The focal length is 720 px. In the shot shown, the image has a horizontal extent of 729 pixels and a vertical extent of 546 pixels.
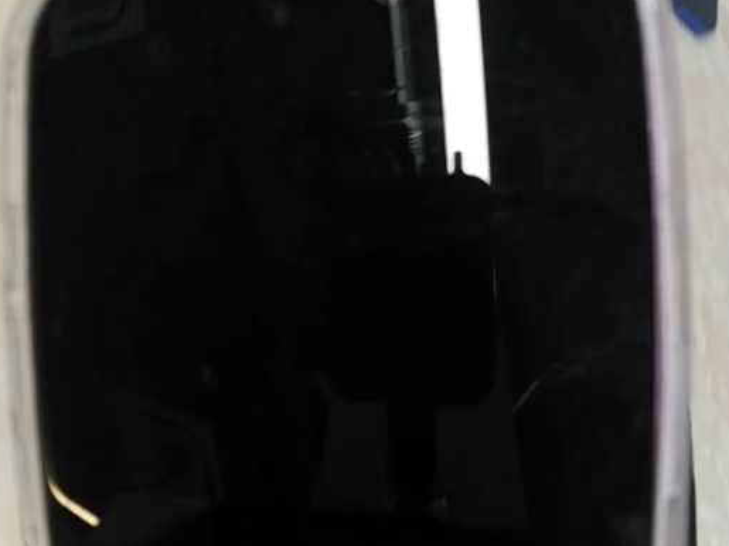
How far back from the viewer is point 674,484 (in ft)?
0.897

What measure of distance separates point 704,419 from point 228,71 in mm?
284

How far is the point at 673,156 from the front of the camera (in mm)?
323

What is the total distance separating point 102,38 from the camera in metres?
0.075

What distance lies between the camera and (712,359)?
30.4 centimetres

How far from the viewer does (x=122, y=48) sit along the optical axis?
2.93 inches

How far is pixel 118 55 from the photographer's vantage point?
0.244 feet

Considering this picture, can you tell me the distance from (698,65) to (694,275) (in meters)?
0.124

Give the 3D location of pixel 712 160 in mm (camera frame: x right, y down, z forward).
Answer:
(175, -56, 342)

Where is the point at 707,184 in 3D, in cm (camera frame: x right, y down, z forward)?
(16.8, -4.3, 33.4)

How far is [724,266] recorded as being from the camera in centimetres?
32.6

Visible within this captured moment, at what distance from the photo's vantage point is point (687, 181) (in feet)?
1.065

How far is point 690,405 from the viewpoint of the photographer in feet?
0.951

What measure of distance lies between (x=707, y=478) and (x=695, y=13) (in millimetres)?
242

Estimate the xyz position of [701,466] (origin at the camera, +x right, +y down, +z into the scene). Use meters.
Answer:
(0.142, 0.082, 0.285)
